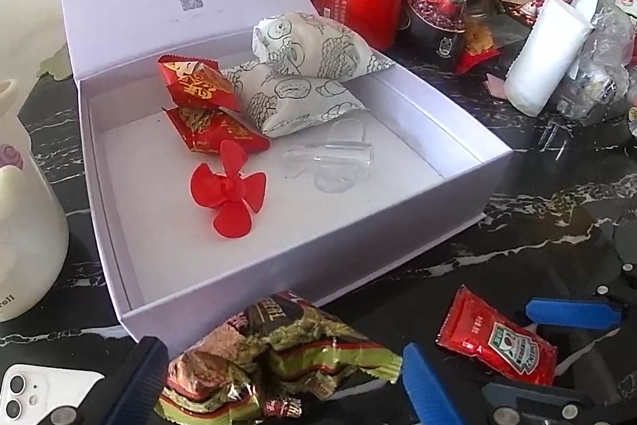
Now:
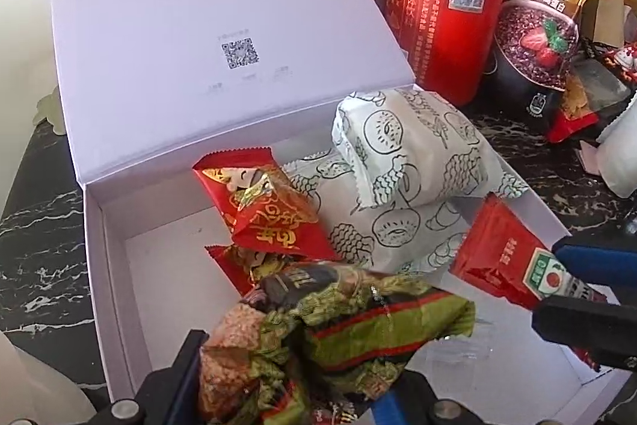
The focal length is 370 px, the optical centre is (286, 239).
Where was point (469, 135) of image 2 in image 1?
[347, 33]
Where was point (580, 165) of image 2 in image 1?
[487, 90]
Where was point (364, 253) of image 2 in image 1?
[271, 110]
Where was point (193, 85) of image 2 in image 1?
[160, 20]
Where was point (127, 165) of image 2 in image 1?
[110, 65]
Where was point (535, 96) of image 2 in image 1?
[442, 40]
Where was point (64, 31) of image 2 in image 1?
out of view
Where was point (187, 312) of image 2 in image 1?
[141, 164]
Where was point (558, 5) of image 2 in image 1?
out of view
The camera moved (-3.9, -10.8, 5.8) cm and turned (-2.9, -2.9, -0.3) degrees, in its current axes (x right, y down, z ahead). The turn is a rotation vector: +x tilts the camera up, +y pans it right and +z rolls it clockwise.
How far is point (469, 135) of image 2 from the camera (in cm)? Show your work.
Match in image 1: (347, 33)
Lens distortion: too large to triangulate
Estimated depth ≈ 17.1 cm
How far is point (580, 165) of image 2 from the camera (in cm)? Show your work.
Match in image 1: (487, 90)
Lens distortion: too large to triangulate
Estimated depth ≈ 26.6 cm
